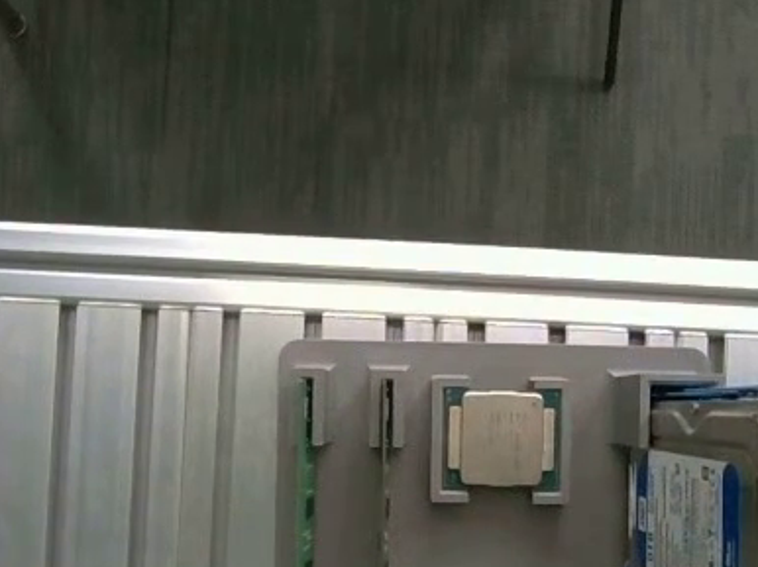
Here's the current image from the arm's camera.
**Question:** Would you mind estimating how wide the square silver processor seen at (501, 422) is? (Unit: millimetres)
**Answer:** A gripper closing on the square silver processor seen at (501, 422) needs an opening of about 43 millimetres.

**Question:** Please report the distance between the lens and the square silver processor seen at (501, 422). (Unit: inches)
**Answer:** In this image, the depth of the square silver processor seen at (501, 422) is roughly 14.1 inches.

